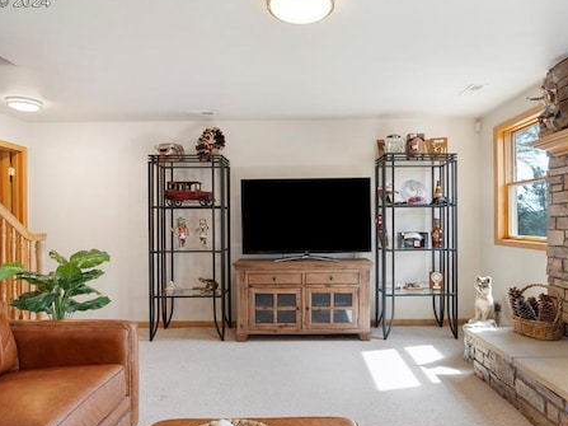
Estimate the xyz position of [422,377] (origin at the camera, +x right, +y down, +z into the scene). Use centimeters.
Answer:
(103, 121, 265)

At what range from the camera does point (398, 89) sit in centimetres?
325

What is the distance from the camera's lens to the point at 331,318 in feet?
11.9

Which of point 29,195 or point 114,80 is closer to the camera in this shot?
point 114,80

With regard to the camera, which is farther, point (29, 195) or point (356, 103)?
point (29, 195)

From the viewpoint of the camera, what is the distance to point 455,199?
147 inches

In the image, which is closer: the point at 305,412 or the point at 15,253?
the point at 305,412

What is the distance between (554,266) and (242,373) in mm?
2495

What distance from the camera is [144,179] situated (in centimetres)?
427

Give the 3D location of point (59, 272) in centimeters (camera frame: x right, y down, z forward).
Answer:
(-136, 37, 231)

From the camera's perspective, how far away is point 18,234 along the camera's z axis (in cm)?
312

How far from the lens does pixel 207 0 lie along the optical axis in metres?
2.03

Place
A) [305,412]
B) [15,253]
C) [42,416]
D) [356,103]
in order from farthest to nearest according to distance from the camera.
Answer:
[356,103], [15,253], [305,412], [42,416]

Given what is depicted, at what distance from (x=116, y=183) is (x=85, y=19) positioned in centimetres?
232

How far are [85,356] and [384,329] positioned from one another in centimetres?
266

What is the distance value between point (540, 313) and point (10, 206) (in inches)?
204

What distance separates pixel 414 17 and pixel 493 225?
252 cm

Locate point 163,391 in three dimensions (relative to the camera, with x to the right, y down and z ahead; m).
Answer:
(-0.84, 1.25, 2.58)

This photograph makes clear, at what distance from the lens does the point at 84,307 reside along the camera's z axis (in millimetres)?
2354

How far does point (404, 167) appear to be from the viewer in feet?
13.4

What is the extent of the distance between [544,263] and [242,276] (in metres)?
2.69

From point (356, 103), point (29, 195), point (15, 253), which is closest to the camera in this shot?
point (15, 253)

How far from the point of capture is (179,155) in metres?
3.92
